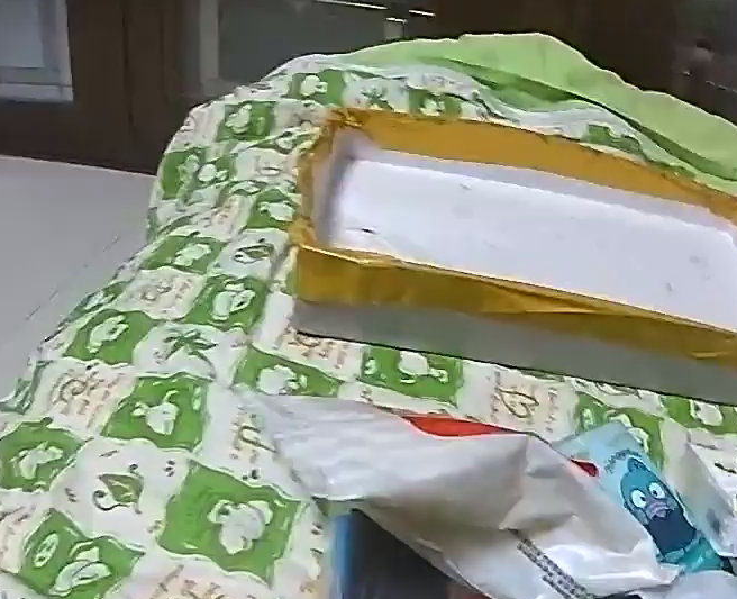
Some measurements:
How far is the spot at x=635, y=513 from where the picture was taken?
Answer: About 226 mm.
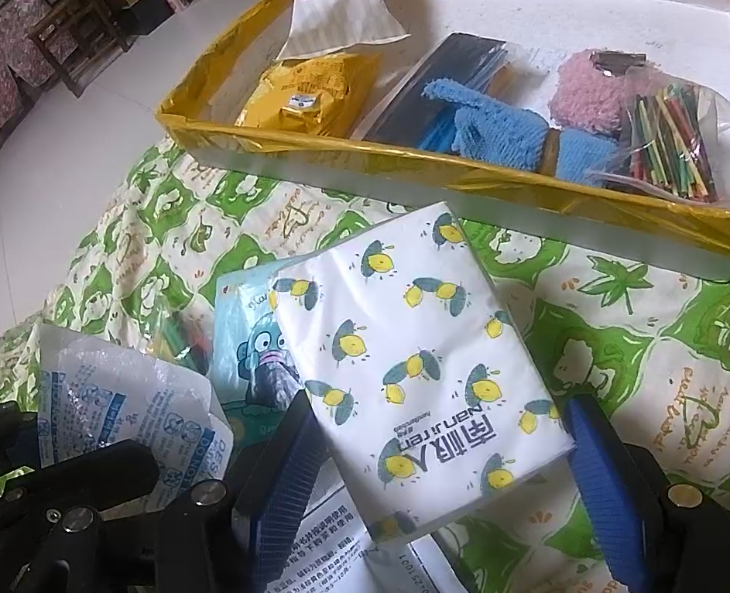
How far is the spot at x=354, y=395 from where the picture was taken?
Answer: About 109 mm.
